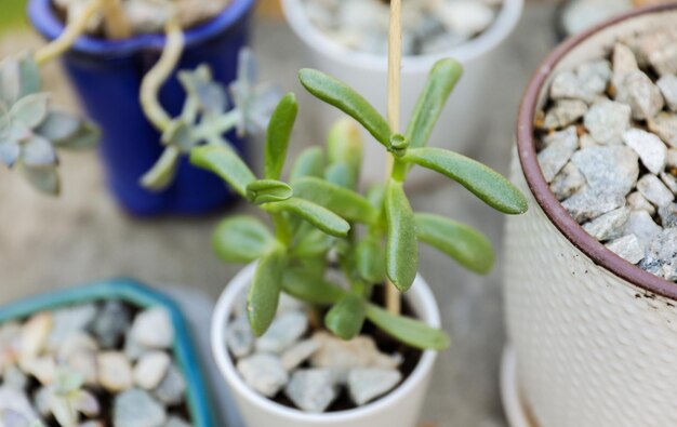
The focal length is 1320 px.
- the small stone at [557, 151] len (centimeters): 2
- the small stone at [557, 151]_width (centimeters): 1
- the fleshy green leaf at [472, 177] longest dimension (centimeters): 4
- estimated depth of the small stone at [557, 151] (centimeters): 41
